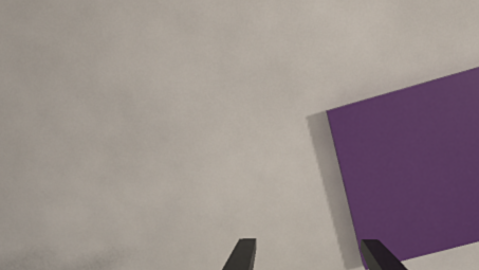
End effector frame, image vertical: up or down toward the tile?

Up

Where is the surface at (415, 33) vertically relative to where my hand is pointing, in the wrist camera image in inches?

Up 3.5 inches

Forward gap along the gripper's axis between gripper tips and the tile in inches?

2.8 inches

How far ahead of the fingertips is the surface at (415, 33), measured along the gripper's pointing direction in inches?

3.0 inches

